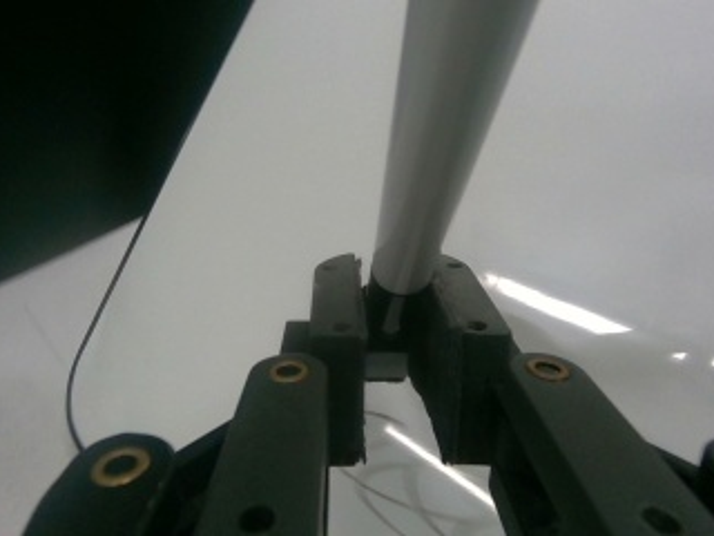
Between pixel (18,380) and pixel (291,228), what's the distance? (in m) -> approximately 0.226 meters
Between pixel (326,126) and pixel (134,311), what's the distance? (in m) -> approximately 0.115 meters
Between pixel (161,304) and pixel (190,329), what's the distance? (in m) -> approximately 0.025 meters
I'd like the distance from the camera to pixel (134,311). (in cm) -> approximately 20.8 centimeters
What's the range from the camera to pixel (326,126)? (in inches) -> approximately 7.1 inches
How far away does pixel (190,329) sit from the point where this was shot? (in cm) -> approximately 18.4 centimeters
